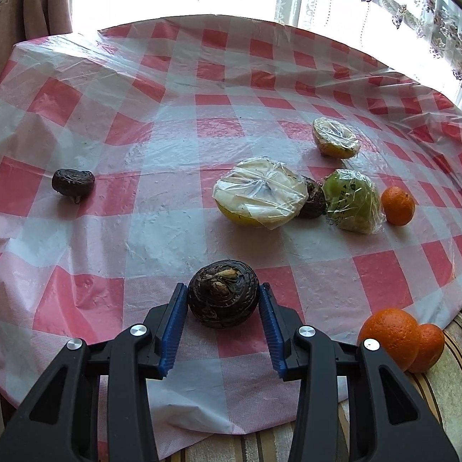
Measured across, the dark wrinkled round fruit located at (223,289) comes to four centimetres.
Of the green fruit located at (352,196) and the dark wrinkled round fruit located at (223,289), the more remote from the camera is the green fruit.
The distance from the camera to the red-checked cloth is twenty-eight centimetres.
